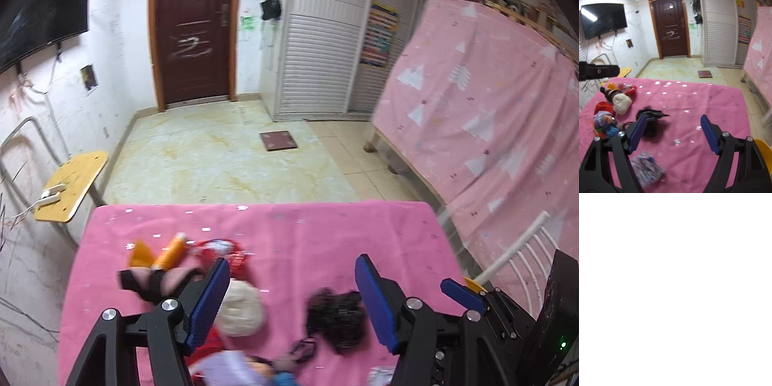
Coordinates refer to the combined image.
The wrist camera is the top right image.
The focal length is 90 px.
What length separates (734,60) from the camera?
5.399 feet

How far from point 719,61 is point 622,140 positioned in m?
2.120

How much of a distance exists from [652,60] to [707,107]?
2651 millimetres

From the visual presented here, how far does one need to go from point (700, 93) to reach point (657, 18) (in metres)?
2.499

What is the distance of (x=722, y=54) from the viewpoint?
161.0 cm

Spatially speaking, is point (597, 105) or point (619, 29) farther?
point (619, 29)

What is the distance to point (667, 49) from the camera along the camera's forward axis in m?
2.313

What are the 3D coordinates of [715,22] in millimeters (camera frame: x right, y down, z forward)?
(763, -1376, 1163)

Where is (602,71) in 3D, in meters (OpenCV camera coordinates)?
(-0.096, -0.031, 0.089)

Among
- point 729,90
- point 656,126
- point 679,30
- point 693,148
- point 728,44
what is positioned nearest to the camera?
point 693,148

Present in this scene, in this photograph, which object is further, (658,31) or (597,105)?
(658,31)

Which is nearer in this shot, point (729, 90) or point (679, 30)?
point (729, 90)

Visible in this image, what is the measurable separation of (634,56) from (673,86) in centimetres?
182.3

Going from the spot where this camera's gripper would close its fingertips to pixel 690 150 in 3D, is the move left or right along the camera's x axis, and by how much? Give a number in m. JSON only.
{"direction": "right", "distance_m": 0.029}

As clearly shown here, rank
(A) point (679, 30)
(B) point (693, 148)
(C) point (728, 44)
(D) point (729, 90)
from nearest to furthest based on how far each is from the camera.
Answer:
(B) point (693, 148) < (D) point (729, 90) < (C) point (728, 44) < (A) point (679, 30)

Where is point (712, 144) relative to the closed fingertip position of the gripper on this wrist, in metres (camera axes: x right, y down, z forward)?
(0.035, 0.012, -0.059)

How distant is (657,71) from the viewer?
197.1cm

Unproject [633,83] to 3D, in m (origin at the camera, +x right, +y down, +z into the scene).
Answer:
(-0.161, -0.048, 0.322)

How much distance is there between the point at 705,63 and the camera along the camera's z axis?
183.3 centimetres

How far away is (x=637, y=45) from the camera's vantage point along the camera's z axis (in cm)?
173.7

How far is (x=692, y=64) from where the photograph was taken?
202.4 cm

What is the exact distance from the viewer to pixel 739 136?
142 mm

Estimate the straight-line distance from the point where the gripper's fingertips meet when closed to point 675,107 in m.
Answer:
0.092

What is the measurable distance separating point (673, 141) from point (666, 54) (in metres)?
2.608

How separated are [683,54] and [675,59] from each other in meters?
0.298

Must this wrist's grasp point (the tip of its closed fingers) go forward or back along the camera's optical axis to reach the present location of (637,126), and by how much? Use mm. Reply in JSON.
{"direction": "back", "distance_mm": 45}

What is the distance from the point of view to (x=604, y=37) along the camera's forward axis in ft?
2.589
